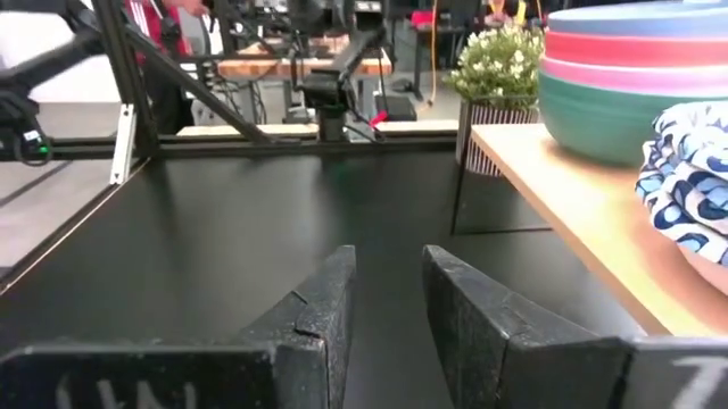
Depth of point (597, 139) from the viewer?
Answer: 0.296 meters.
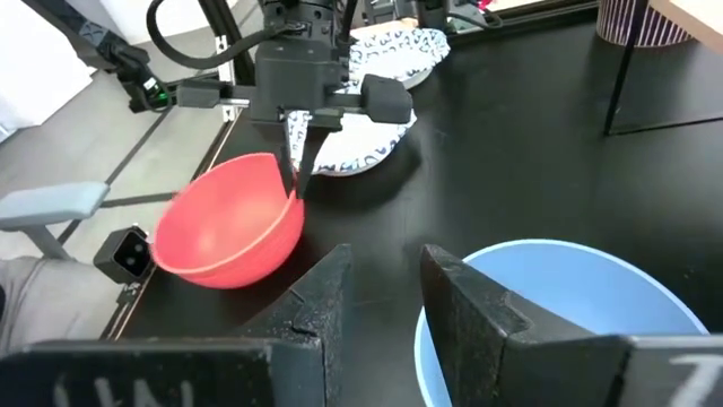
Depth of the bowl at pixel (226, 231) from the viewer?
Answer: 0.396 meters.
